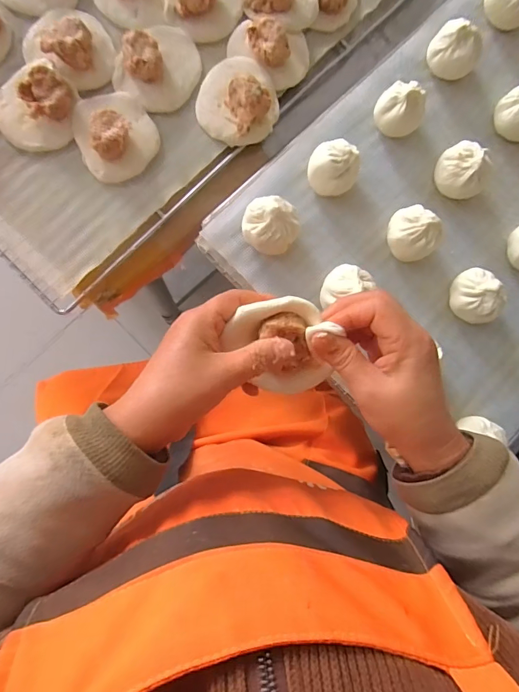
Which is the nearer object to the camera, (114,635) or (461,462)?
(114,635)

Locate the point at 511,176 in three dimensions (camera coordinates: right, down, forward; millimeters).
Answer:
(289, -195, 464)

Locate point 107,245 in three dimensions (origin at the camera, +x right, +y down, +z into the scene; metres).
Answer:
(-0.161, -0.107, 0.428)

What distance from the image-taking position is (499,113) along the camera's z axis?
451mm

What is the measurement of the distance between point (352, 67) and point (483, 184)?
0.214 meters

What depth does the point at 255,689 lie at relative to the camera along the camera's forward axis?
15.5 cm

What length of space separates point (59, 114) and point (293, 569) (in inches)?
18.09

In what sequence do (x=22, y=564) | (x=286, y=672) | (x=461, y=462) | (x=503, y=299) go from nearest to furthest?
(x=286, y=672), (x=22, y=564), (x=461, y=462), (x=503, y=299)

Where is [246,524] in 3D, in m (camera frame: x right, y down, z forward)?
(-0.007, 0.100, 0.228)

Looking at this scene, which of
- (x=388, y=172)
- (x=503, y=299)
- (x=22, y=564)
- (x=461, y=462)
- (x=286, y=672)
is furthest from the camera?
(x=388, y=172)

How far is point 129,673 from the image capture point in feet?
0.499

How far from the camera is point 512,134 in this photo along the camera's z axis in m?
0.452

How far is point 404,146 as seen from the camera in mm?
450

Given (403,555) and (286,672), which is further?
(403,555)

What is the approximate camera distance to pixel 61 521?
222 mm

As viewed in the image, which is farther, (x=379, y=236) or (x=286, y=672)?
(x=379, y=236)

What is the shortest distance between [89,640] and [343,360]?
0.652 ft

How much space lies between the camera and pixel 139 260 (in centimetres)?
44.1

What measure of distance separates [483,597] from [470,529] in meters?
0.052

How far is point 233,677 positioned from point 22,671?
3.35 inches

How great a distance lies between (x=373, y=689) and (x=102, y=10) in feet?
1.985

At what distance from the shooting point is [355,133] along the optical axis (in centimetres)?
44.5

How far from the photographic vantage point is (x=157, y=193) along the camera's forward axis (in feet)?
1.431
